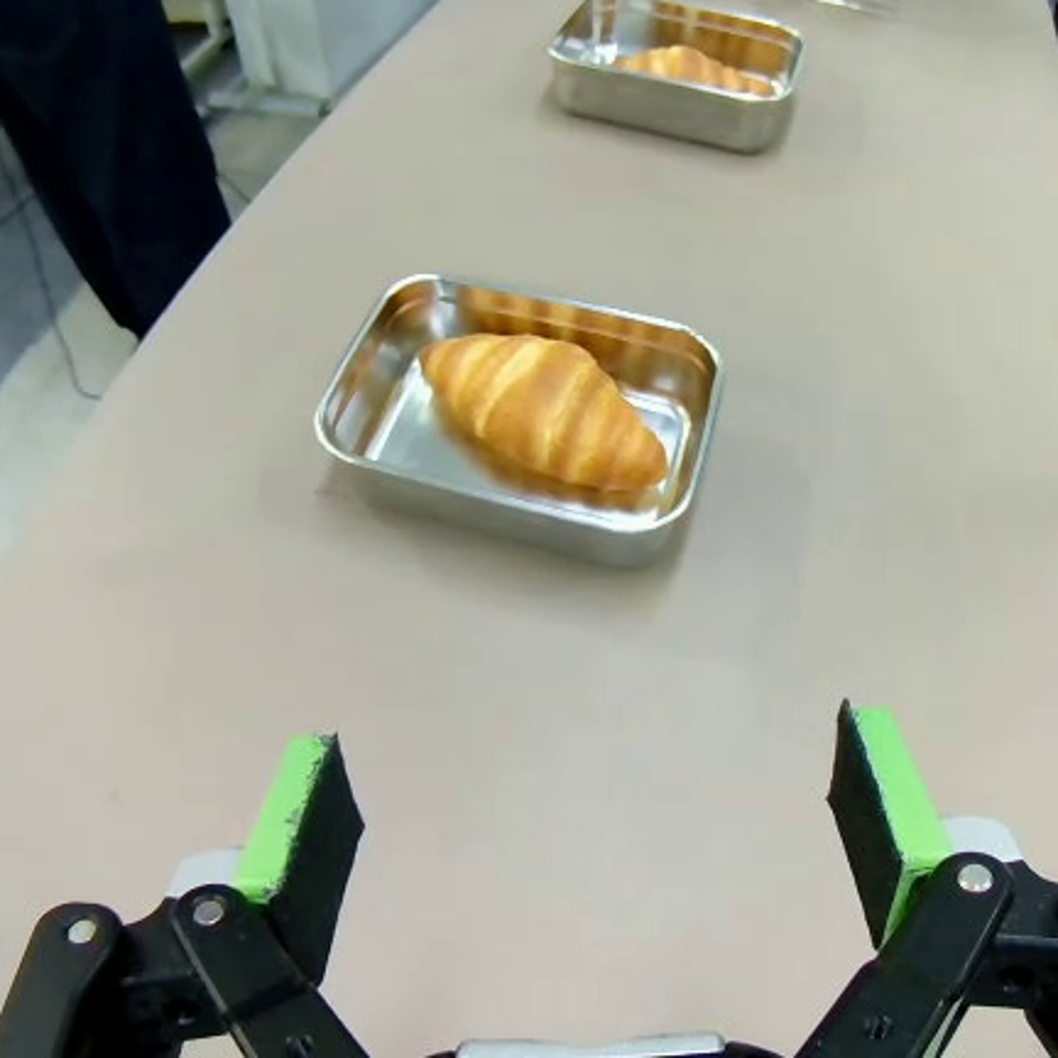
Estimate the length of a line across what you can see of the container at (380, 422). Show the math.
True span ≈ 12.9 cm
Edges: (487, 530), (546, 297)
Span in pixels = √((546 − 487)² + (530 − 297)²) = 240 px
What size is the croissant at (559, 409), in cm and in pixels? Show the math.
True span ≈ 13.6 cm
Edges: (422, 360), (661, 447)
Span in pixels = √((661 − 422)² + (447 − 360)²) = 254 px
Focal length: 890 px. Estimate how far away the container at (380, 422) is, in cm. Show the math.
Distance = focal length × true span ÷ span in pixels = 890 × 12.9 ÷ 240 = 47.8 cm
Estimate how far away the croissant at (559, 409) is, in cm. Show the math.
Distance = focal length × true span ÷ span in pixels = 890 × 13.6 ÷ 254 = 47.7 cm
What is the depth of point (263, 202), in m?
0.587
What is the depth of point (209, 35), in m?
2.212
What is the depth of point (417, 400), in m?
0.488
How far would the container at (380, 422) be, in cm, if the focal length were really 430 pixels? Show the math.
Distance = focal length × true span ÷ span in pixels = 430 × 12.9 ÷ 240 = 23.1 cm
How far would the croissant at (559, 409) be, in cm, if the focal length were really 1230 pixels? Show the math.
Distance = focal length × true span ÷ span in pixels = 1230 × 13.6 ÷ 254 = 65.9 cm
